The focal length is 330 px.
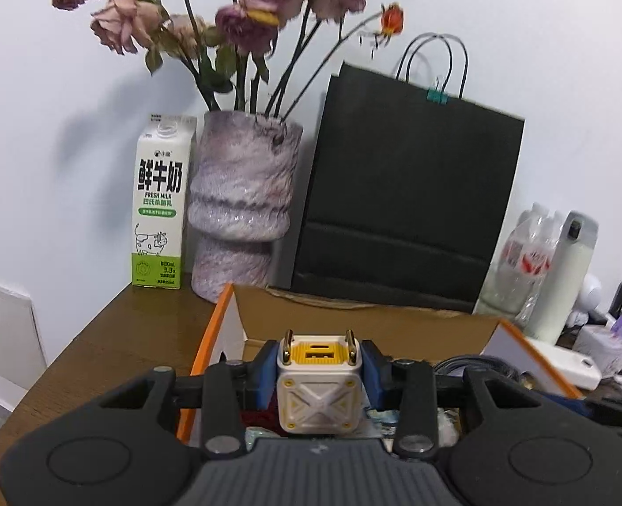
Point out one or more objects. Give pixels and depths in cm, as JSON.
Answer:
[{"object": "orange cardboard box", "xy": [218, 325], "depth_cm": 25.0}, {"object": "milk carton", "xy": [160, 210], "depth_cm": 38.9}]

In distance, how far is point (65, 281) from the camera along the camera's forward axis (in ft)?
1.72

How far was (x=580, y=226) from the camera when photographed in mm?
356

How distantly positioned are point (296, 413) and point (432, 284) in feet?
1.09

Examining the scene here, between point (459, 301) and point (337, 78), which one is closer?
point (337, 78)

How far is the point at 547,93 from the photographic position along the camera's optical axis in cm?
42.8

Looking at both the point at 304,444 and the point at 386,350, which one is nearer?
the point at 304,444

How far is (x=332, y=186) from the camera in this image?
1.242 ft

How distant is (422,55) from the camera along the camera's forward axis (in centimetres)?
42.1

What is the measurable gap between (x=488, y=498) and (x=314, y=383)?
0.09 metres

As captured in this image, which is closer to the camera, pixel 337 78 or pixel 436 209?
pixel 337 78

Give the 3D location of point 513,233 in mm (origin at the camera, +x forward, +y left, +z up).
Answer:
(505, -358, 38)

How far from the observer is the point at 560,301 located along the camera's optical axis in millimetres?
389

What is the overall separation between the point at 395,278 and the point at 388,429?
0.874 ft

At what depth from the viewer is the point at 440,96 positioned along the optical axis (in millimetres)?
356

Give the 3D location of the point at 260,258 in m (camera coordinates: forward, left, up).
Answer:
(0.418, 0.065, -0.007)

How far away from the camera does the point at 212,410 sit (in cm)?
7.2

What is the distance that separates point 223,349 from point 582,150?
694 millimetres
